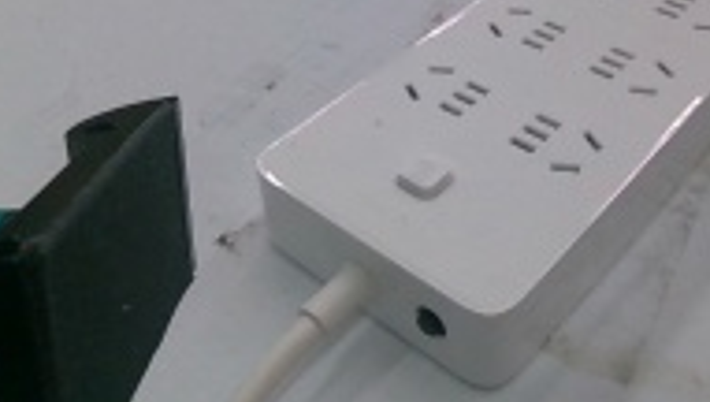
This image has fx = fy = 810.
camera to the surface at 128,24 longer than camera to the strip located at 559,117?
Yes
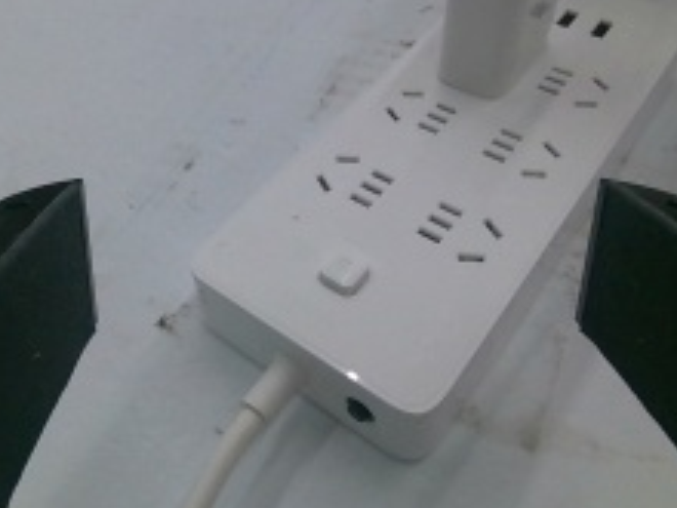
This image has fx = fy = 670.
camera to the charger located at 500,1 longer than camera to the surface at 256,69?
No
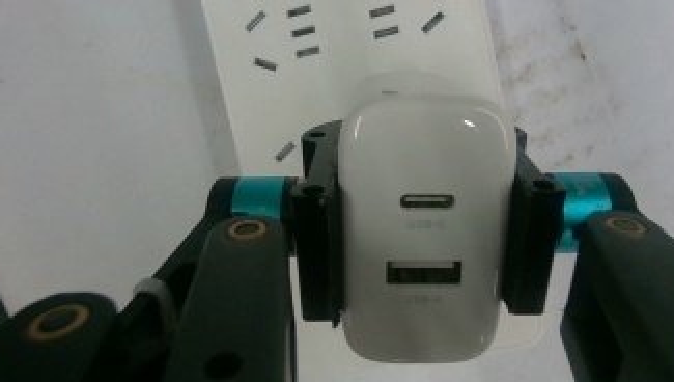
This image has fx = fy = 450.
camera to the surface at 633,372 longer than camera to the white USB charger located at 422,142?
No
